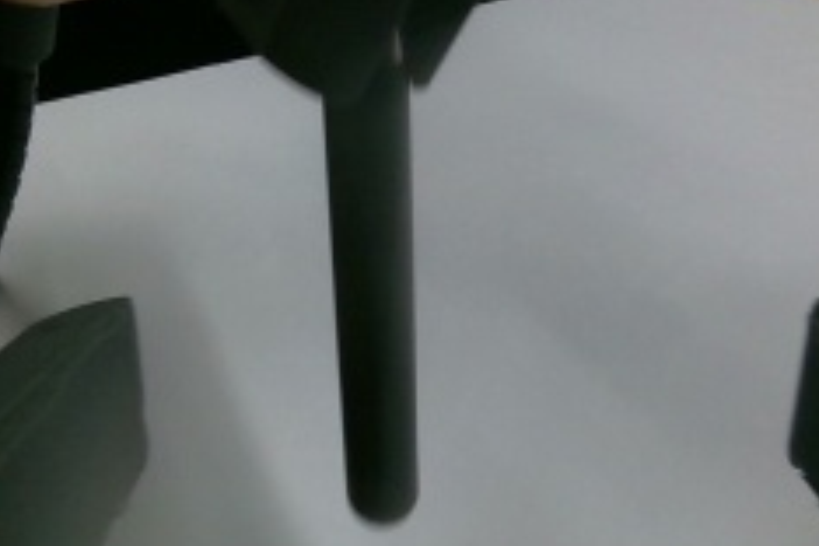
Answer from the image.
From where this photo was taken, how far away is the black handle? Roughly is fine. 11 centimeters
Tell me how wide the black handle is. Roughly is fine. 1 centimeter
